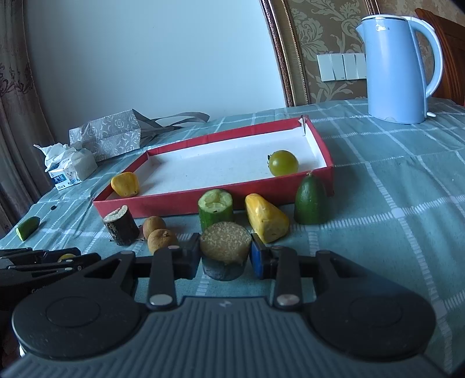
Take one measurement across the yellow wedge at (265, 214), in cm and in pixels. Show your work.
Physical span ≈ 4.5 cm
Endpoints: (255, 193), (278, 239)
Span in the image = sqrt((278 - 255)^2 + (239 - 193)^2) = 51 px
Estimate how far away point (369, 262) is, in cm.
13.1
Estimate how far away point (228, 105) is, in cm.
76.5
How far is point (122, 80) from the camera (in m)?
0.778
